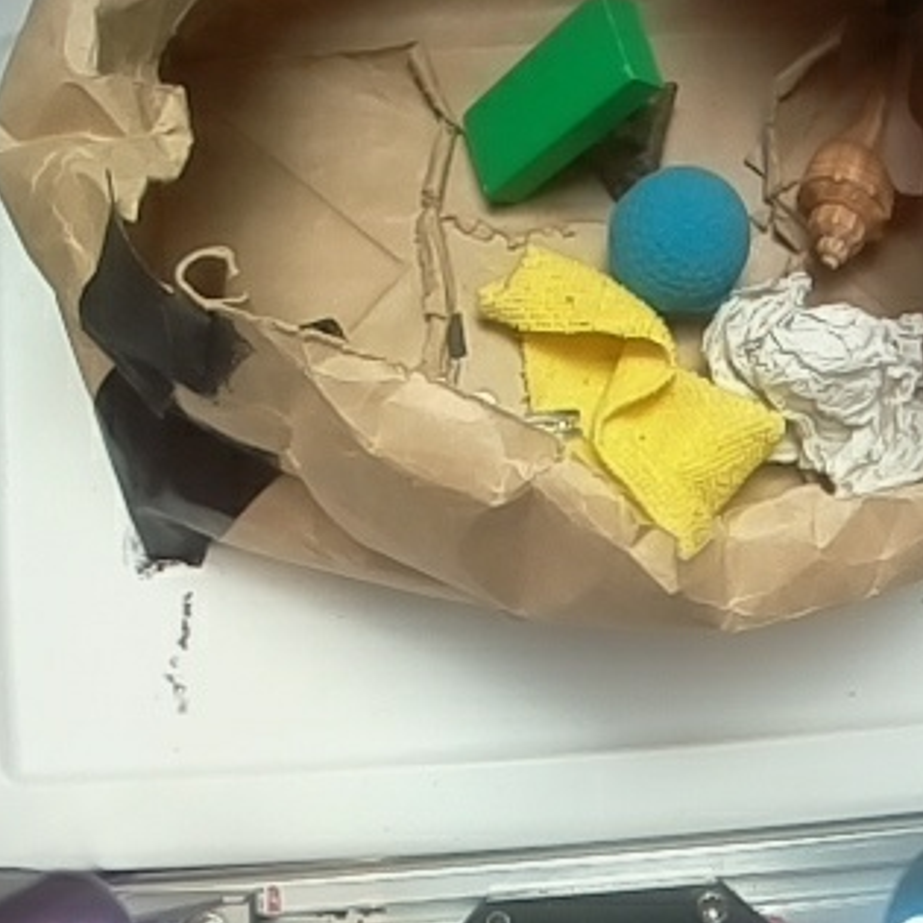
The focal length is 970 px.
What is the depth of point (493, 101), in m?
0.290
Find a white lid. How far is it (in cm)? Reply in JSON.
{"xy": [566, 666], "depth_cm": 28.6}
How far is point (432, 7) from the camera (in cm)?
30.1
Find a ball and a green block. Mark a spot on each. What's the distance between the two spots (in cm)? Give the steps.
Ball: pixel (681, 235), depth ≈ 27.0 cm
Green block: pixel (566, 92), depth ≈ 27.3 cm
Offset across the image ≈ 5.3 cm
Depth offset = 27.3 − 27.0 = 0.3 cm
Distance = √(offset across the image² + depth offset²) = √(5.3² + 0.3²) = 5.3 cm
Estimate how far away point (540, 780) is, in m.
0.283
